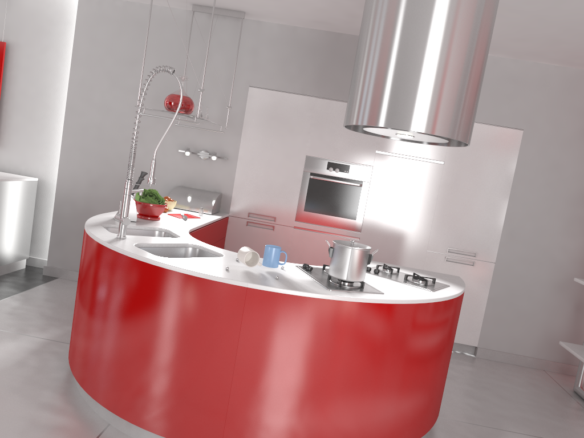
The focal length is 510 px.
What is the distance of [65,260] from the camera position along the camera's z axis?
477 cm

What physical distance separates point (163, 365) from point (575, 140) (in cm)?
384

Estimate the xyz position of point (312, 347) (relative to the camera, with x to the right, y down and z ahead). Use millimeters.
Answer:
(91, 563, 2223)

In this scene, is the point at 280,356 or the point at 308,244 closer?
the point at 280,356

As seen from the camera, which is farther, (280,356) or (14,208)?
(14,208)

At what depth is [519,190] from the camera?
437 centimetres

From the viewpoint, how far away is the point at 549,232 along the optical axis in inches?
172

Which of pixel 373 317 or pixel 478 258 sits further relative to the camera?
pixel 478 258

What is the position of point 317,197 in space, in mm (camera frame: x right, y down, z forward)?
(227, -196, 4517)

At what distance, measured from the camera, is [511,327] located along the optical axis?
448 cm

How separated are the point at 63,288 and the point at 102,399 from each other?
2291 mm

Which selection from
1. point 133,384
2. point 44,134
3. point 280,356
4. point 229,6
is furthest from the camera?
point 44,134

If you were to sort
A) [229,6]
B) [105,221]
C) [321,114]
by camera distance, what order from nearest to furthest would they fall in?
[105,221]
[229,6]
[321,114]

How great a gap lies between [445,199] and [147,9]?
10.2 ft

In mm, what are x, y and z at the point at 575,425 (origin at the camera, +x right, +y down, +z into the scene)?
(1917, 1397, 3417)

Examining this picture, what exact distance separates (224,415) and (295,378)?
358 mm

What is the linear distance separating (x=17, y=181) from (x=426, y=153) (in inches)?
144

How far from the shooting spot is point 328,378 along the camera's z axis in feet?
7.42

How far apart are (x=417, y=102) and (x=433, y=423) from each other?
1788mm

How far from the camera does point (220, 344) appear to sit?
2.21 meters

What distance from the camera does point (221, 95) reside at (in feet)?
14.8

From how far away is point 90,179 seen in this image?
4.68 m

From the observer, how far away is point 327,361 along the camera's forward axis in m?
2.25
